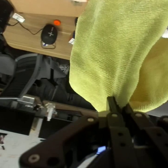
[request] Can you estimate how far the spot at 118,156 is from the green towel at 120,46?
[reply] 10.6cm
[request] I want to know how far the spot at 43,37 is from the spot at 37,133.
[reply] 261.1cm
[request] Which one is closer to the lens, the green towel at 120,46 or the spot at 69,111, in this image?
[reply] The green towel at 120,46
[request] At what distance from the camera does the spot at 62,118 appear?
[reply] 320.0cm
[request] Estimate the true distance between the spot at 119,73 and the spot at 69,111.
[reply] 292.5cm
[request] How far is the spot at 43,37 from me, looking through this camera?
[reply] 104.9cm
